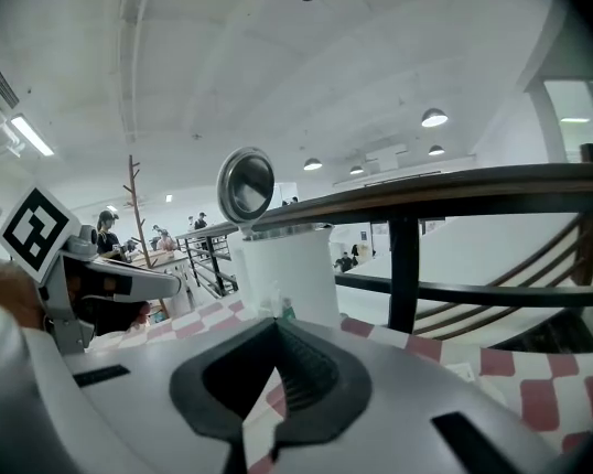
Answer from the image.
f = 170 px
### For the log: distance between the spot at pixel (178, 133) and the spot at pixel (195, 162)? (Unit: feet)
Straight line: 3.1 feet.

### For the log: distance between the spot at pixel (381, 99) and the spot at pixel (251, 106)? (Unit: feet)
Straight line: 9.4 feet.

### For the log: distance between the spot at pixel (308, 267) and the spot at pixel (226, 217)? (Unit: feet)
Straight line: 0.5 feet.

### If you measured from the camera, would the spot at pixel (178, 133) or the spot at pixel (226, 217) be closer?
The spot at pixel (226, 217), I think.

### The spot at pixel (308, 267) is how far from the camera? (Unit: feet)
It's roughly 0.7 feet from the lens.

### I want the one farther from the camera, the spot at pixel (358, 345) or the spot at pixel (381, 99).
It's the spot at pixel (381, 99).

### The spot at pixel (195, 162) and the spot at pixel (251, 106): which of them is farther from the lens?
The spot at pixel (195, 162), by depth.

